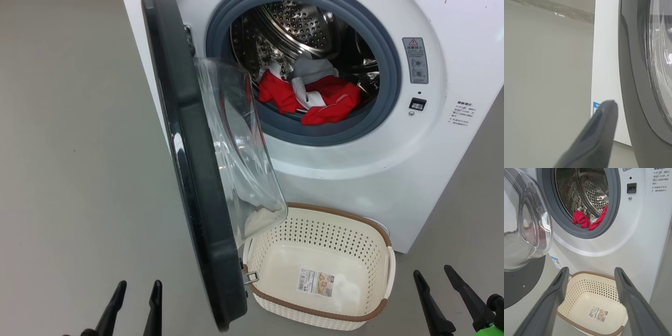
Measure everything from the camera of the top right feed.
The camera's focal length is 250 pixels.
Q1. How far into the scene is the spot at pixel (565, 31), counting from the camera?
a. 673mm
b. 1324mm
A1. b

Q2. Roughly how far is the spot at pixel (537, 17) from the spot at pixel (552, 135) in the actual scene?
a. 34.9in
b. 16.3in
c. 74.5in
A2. a

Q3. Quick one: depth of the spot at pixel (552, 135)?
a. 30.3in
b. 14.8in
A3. a

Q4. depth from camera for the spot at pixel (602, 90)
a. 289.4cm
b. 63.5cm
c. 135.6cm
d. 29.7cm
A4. b

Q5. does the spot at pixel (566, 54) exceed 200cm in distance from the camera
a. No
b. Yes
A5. a

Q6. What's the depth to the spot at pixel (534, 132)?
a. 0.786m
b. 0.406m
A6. a

